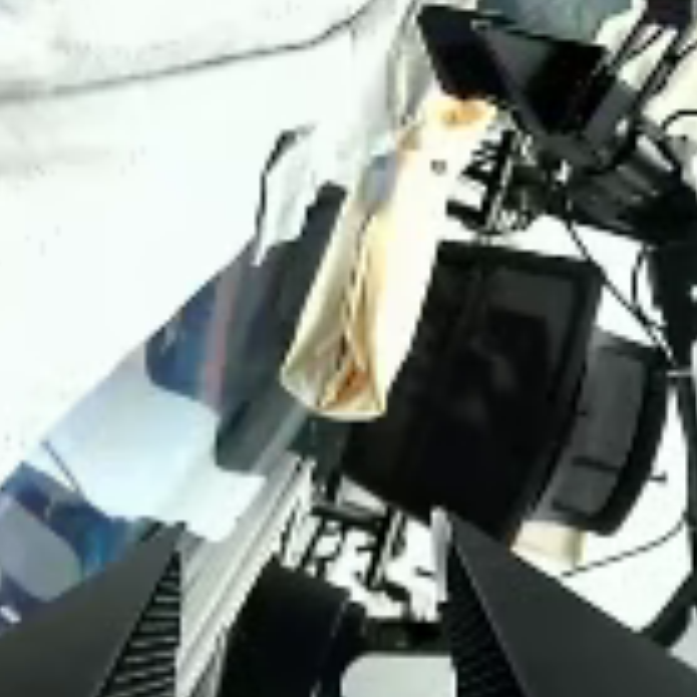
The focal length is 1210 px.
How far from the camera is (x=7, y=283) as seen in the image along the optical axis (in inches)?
12.95

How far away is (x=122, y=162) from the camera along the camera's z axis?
1.254ft

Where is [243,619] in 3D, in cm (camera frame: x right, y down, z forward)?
(-7.7, 19.7, 87.0)

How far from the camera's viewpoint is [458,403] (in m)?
1.904

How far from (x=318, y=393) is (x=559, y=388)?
34.46 inches

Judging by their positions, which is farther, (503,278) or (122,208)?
(503,278)

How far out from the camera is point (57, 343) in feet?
1.245

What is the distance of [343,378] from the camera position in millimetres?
1104

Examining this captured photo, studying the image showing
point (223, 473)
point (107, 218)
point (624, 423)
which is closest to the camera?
point (107, 218)

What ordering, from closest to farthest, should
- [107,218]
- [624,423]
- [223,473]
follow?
[107,218]
[223,473]
[624,423]

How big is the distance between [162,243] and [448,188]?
663 mm

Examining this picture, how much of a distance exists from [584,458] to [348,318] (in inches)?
36.76

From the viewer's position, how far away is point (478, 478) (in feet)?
6.235

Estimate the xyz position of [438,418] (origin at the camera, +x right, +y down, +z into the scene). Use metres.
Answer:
(0.143, 0.112, 1.916)

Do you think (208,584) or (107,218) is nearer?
(107,218)

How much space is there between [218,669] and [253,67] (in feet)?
1.639

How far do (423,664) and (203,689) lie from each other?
6.30 inches

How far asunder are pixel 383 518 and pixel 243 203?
118.46 inches

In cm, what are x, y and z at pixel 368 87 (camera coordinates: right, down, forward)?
(1.2, -16.1, 74.7)

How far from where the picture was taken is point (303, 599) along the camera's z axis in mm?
880

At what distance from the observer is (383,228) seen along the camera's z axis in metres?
0.991

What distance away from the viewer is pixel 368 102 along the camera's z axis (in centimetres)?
76.4

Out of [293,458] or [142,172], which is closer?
[142,172]
